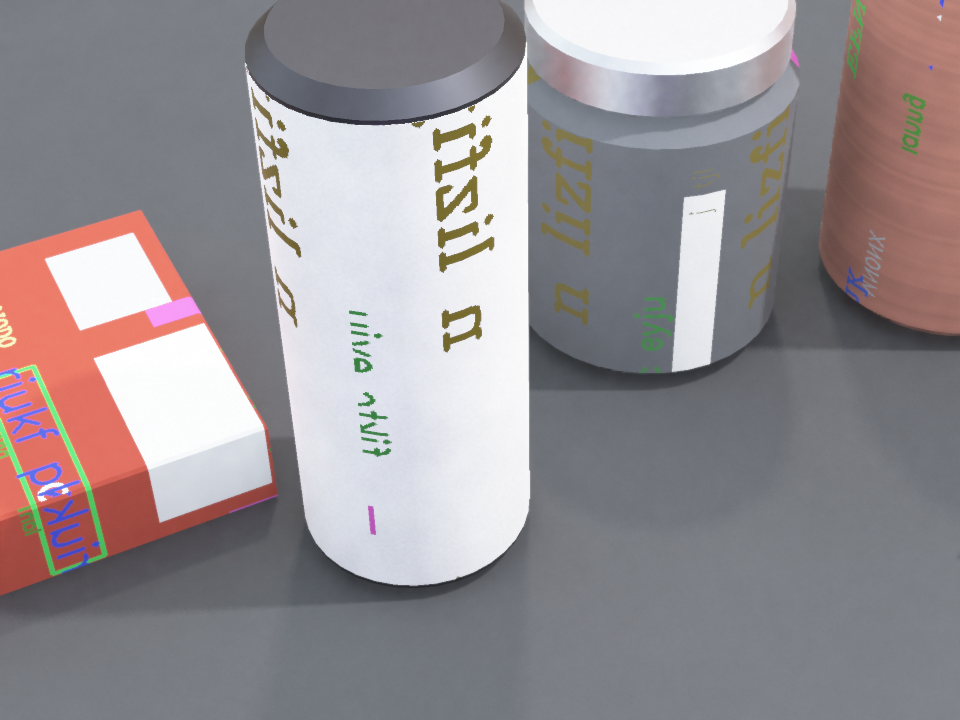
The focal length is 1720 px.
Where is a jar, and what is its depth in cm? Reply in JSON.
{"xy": [656, 175], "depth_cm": 39.7}
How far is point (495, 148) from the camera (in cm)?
32.0
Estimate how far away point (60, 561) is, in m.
0.397
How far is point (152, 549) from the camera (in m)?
0.405
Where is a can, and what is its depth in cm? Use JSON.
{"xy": [400, 274], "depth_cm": 32.8}
